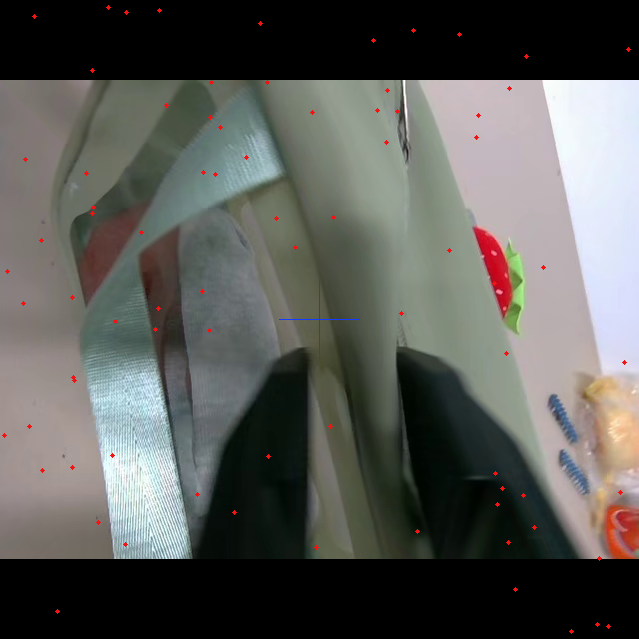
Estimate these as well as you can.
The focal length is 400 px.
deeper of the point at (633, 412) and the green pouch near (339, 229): the point at (633, 412)
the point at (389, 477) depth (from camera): 0.08 m
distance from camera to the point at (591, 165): 0.55 m
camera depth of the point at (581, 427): 0.48 m
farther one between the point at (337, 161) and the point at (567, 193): the point at (567, 193)
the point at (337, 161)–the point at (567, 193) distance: 0.64 m
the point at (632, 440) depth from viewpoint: 0.46 m
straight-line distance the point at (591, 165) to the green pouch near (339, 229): 0.65 m
